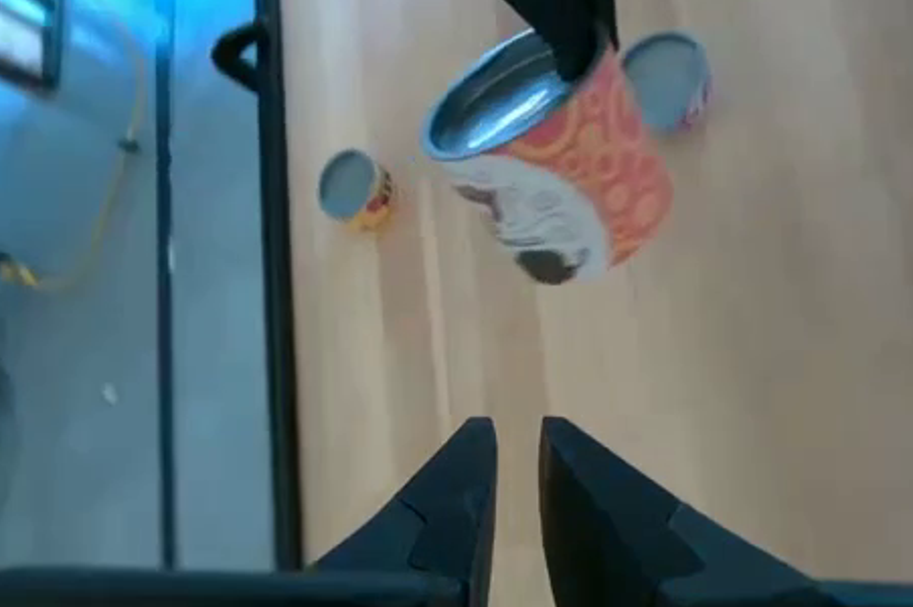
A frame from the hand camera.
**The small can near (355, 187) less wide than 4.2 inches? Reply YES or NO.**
YES

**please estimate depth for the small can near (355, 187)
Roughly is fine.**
22 inches

